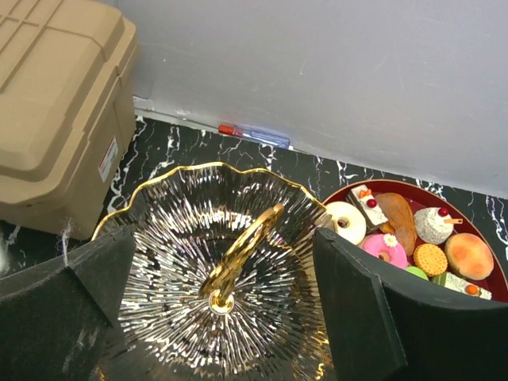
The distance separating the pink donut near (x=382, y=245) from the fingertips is 386 millimeters.
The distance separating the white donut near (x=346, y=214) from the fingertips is 375 millimeters.
